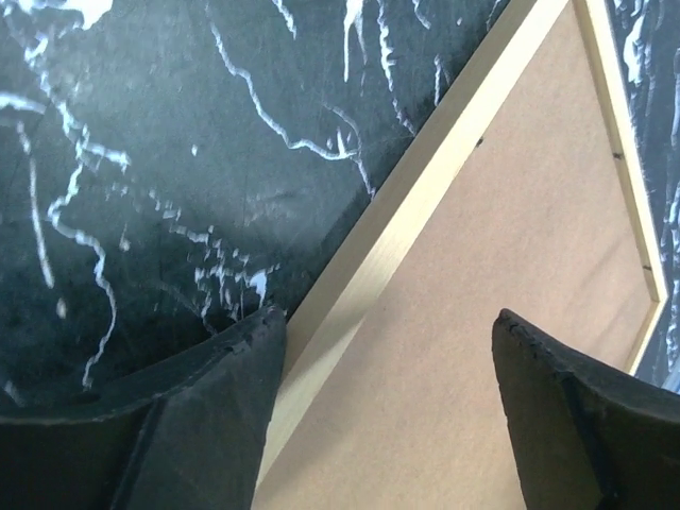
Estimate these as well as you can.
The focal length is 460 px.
Q1. Give the horizontal offset in the image from the fingertips to the wood strip at 327,318. I need it in cm. Digits only. Positive means right.
A1. -1.8

Q2. Tell me how far into the scene the brown board at 531,247 sits, measured from the camera. I need it in cm. Digits only.
A2. 24.0

Q3. Tell me the sideways distance I'd have to cover to line up with the brown board at 531,247. I need it in cm. Digits only. Count right as positive.
A3. 7.5

